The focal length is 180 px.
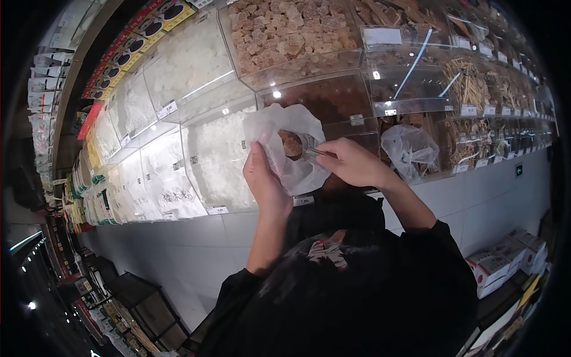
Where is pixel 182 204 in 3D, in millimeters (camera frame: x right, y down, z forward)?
(-452, 96, 732)

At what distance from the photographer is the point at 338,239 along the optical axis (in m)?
0.35

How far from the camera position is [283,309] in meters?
0.21

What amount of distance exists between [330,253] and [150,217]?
0.96 m

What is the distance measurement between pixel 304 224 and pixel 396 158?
1.194 feet

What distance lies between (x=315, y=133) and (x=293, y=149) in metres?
0.06

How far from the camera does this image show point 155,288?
7.565ft

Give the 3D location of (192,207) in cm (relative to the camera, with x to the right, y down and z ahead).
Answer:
(-39.4, 10.9, 72.8)

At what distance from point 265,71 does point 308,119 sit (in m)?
0.21

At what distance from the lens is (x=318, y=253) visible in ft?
1.03

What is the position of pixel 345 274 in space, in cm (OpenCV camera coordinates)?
(9.9, 14.5, 25.4)

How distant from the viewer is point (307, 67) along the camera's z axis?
0.44 m

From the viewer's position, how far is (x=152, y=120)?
578 mm

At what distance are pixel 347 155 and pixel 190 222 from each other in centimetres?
205.3

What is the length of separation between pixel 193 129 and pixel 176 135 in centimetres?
7.9

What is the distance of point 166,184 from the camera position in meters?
0.74

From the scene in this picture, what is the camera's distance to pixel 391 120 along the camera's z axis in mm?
591

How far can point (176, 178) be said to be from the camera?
0.71 m
